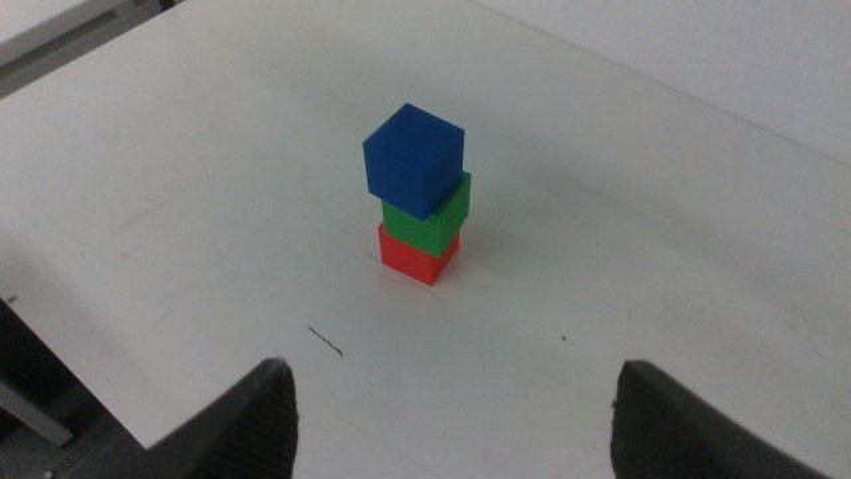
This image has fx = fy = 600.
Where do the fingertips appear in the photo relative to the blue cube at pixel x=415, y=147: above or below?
Below.
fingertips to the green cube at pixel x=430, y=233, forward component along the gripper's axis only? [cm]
32.3
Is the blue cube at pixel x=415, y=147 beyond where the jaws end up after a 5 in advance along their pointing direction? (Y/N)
Y.
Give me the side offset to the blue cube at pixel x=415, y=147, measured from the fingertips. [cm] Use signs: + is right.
-1.3
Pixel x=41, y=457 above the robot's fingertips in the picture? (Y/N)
N.
